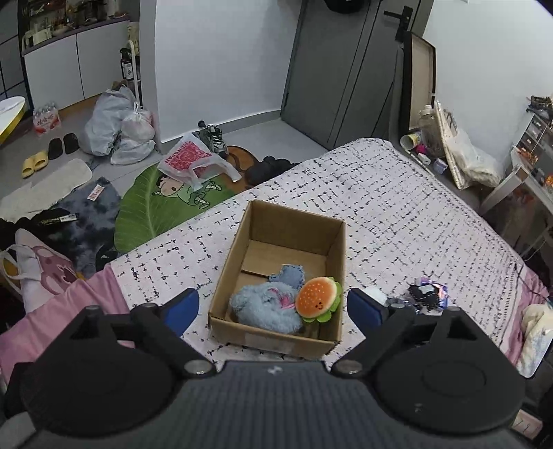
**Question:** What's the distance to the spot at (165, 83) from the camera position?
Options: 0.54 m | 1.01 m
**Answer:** 1.01 m

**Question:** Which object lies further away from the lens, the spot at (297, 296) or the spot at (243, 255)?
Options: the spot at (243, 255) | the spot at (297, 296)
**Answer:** the spot at (243, 255)

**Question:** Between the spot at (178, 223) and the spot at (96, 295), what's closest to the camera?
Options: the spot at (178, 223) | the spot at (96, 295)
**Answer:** the spot at (96, 295)

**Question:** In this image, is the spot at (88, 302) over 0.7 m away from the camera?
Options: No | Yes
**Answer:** No

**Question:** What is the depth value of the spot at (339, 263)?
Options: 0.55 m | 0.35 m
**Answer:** 0.35 m

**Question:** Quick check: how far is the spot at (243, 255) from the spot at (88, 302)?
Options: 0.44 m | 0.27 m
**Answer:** 0.27 m

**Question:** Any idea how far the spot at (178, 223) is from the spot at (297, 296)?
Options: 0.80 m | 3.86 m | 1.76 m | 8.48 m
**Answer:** 0.80 m

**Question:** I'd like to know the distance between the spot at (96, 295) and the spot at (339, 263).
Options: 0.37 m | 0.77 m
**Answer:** 0.37 m

